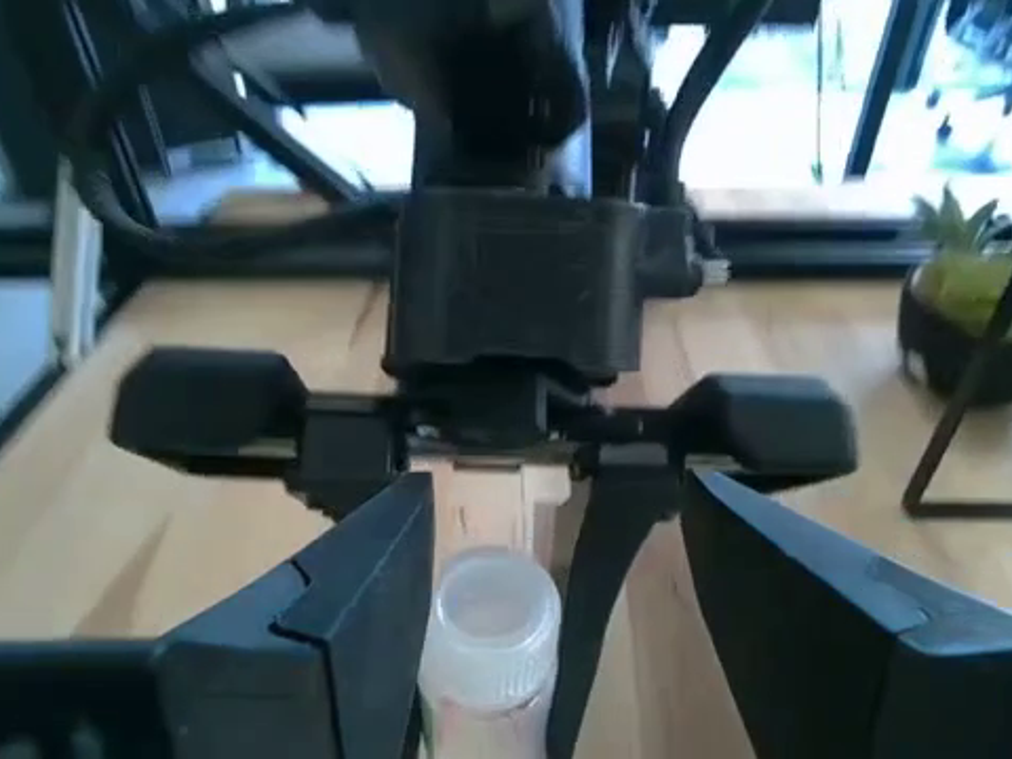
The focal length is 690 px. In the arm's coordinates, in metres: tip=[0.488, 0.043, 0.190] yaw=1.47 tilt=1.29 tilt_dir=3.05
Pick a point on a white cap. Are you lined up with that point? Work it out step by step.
White cap: pixel (488, 660)
Spot straight below the gripper: (563, 679)
Offset right in the picture ≈ -0.016 m
Offset up in the picture ≈ -0.001 m
Picture right, in the arm's axes = (cos(yaw), sin(yaw)) = (cos(1.47), sin(1.47)) = (0.101, 0.995)
Picture up, in the arm's axes = (-sin(yaw), cos(yaw)) = (-0.995, 0.101)
Move = offset right × picture right + offset up × picture up = -0.016 × (0.101, 0.995) + (-0.001) × (-0.995, 0.101) = (-0.001, -0.016) m
New position = tip + move = (0.488, 0.043) + (-0.001, -0.016) = (0.487, 0.027) m
Length of the move = √((-0.001)² + (-0.016)²) = 0.016 m
Lined up (within 0.02 m)? 0.016 < 0.02, so yes
